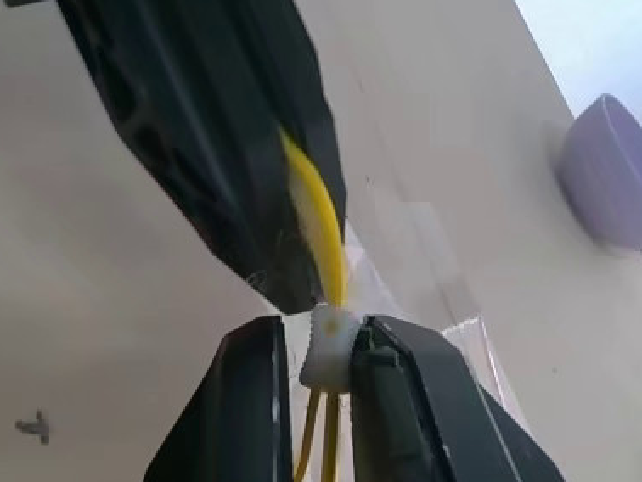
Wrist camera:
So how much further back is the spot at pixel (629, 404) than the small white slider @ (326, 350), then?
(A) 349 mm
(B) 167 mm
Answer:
A
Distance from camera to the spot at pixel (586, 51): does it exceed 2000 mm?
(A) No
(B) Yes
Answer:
A
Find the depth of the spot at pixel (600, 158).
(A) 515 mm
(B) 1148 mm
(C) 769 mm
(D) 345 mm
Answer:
A
